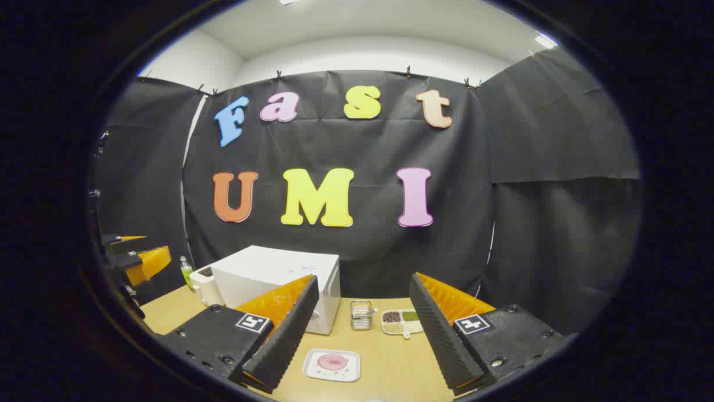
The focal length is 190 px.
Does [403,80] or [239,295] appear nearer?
[239,295]

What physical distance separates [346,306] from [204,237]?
98.7 centimetres

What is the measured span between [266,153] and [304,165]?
0.232 meters

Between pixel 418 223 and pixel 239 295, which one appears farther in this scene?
pixel 418 223

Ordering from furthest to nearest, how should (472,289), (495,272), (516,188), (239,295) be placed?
1. (472,289)
2. (495,272)
3. (516,188)
4. (239,295)

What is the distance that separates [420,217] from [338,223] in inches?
15.64

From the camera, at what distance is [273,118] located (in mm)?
847

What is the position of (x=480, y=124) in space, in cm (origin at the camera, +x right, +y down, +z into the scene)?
(69.6, -50.1, 79.1)

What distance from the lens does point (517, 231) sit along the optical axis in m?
0.587

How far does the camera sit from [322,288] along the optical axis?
1.488ft

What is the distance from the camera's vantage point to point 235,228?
2.805 feet

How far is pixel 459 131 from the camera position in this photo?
804 millimetres

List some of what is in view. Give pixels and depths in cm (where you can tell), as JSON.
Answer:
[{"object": "table", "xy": [393, 369]}, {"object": "pink round food", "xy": [332, 364]}, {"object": "microwave oven", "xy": [277, 279], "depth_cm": 46.6}, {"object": "white appliance", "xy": [204, 285]}]

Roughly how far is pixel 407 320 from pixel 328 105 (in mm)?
1186

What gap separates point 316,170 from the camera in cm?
88.7

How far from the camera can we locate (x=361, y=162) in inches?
34.63

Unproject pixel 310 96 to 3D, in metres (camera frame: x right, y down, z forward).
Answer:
(-0.264, -0.677, 0.867)

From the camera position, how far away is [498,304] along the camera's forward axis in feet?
1.955
